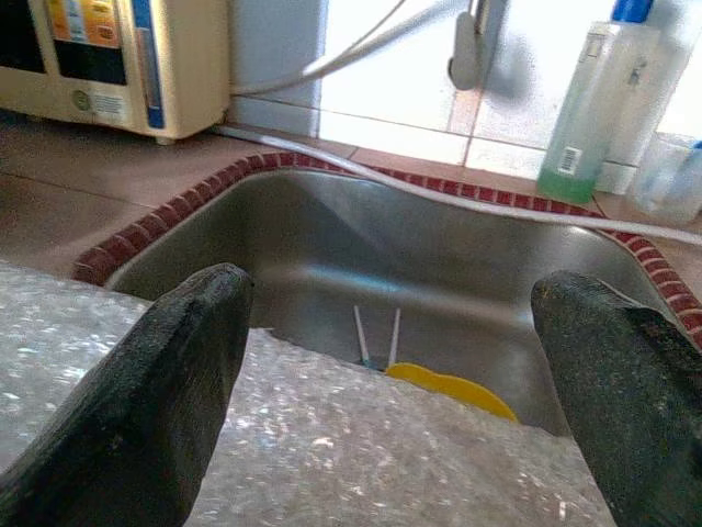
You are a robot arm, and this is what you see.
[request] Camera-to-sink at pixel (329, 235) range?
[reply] 0.517 m, roughly.
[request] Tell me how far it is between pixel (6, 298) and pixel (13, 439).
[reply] Approximately 0.081 m.
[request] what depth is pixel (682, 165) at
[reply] It's 0.424 m away.
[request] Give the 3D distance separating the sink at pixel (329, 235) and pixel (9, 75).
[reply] My estimate is 0.358 m.
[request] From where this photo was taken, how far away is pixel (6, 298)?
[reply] Pixel (6, 298) sits about 0.200 m away.
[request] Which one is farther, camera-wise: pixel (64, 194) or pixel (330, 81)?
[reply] Pixel (330, 81) lies farther out.
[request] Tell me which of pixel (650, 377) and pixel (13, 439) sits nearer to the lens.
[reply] Pixel (650, 377), I think.
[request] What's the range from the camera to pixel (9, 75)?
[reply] Roughly 0.431 m from the viewpoint.
